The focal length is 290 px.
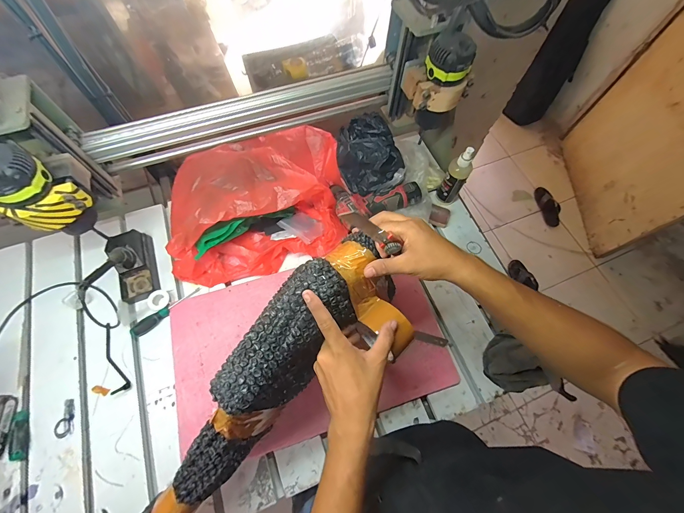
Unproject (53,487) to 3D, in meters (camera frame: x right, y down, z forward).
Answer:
(-0.509, 0.406, 0.519)

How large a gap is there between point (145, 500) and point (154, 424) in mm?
118

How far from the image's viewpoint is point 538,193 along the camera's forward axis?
5.465 ft

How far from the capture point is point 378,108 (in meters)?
0.75

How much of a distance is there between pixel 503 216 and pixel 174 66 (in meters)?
1.62

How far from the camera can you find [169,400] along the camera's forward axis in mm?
578

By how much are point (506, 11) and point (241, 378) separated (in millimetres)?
1173

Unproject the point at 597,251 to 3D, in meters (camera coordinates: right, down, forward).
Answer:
(1.317, -0.027, 1.521)

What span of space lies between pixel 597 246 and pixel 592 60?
0.97 m

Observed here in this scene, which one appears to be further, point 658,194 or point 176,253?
point 658,194

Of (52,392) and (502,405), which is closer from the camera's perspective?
(52,392)

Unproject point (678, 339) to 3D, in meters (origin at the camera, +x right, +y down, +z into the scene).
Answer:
(1.546, 0.381, 1.357)

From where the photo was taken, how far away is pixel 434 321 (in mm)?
653

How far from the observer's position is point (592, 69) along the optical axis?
1.56 m

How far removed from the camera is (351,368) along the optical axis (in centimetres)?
35.9

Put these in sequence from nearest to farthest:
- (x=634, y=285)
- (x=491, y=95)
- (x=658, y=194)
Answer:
(x=491, y=95), (x=658, y=194), (x=634, y=285)

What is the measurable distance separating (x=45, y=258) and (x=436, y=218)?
3.022 feet

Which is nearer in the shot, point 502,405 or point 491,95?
point 491,95

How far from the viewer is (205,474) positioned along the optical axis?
39.0 cm

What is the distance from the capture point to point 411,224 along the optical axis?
38.4cm

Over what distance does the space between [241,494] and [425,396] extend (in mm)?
383

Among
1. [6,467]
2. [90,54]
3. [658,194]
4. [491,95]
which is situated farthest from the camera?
[658,194]

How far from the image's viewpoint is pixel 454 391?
1.960 feet
